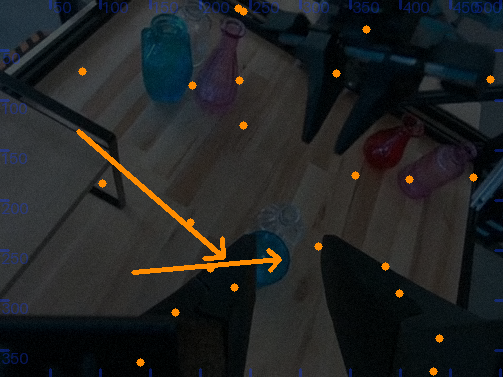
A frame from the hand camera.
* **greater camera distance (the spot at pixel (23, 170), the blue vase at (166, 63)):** blue vase at (166, 63)
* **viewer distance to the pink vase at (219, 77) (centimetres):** 50.8
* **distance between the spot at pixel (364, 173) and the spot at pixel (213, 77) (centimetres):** 30.2
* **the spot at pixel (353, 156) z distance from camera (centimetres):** 60.1
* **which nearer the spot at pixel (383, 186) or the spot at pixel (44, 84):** spot at pixel (44, 84)
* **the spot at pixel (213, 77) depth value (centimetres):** 50.9
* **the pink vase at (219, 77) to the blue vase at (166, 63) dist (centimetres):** 8.3
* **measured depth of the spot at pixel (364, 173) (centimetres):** 59.2
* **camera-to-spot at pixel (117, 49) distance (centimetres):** 55.7
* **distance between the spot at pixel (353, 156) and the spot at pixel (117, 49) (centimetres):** 43.6
